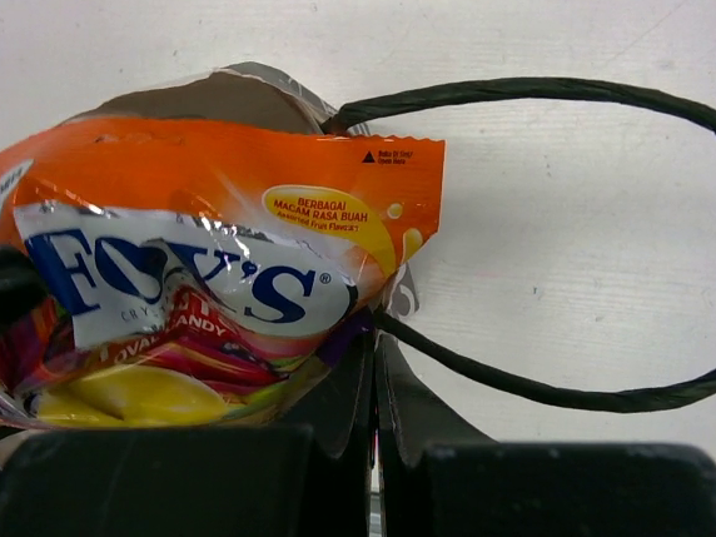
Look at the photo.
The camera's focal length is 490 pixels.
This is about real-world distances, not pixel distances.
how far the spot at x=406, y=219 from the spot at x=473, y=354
approximately 23.3 centimetres
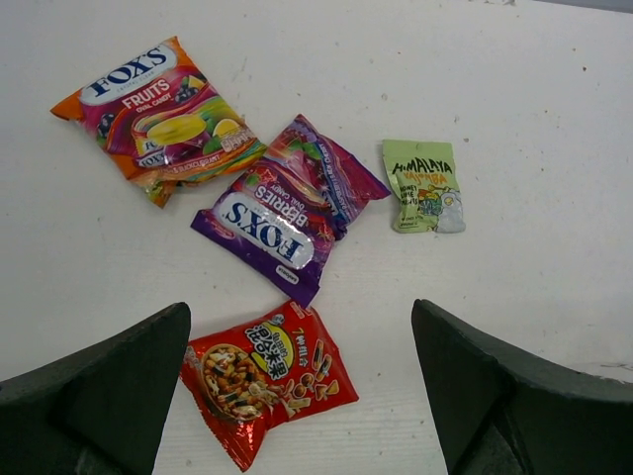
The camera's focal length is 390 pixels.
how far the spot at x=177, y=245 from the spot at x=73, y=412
approximately 30.3 centimetres
